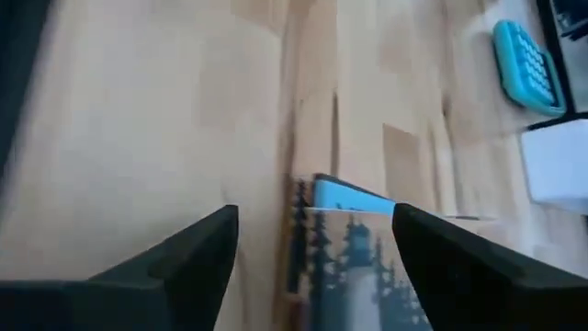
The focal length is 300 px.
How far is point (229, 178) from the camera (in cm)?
13.0
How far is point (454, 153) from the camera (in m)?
0.262
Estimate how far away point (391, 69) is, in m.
0.227
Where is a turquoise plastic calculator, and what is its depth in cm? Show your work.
Pixel: (531, 85)
Opposite edges: (516, 23), (537, 111)
Size in the image = √((537 − 516)² + (111 − 23)²) = 90 px
True size ≈ 11.5 cm
Distance = focal length × true size ÷ size in the image = 300 × 11.5 ÷ 90 = 38.3 cm
